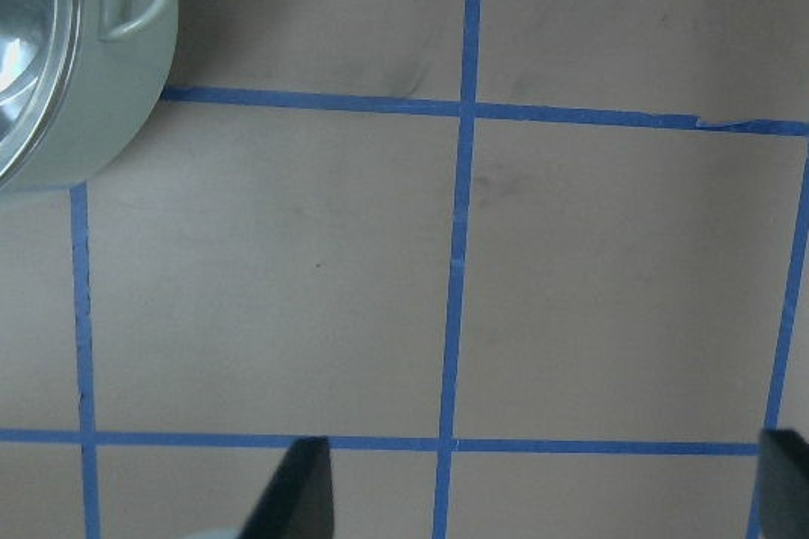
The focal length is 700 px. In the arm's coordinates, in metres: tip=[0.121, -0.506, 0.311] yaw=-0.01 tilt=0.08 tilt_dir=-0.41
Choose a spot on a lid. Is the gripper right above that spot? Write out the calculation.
Lid: at (21, 47)
Going straight down, the gripper lands at: (473, 222)
Gap right in the image ≈ -0.248 m
Gap up in the image ≈ 0.114 m
Image right, in the arm's axes = (cos(yaw), sin(yaw)) = (cos(-0.01), sin(-0.01)) = (1.000, -0.010)
Image up, in the arm's axes = (-sin(yaw), cos(yaw)) = (0.010, 1.000)
Move = gap right × image right + gap up × image up = -0.248 × (1.000, -0.010) + 0.114 × (0.010, 1.000) = (-0.247, 0.116) m
New position = tip + move = (0.121, -0.506) + (-0.247, 0.116) = (-0.126, -0.390) m
Distance to move = √((-0.247)² + 0.116²) = 0.273 m
Lined up (within 0.02 m)? 0.273 ≥ 0.02, so no
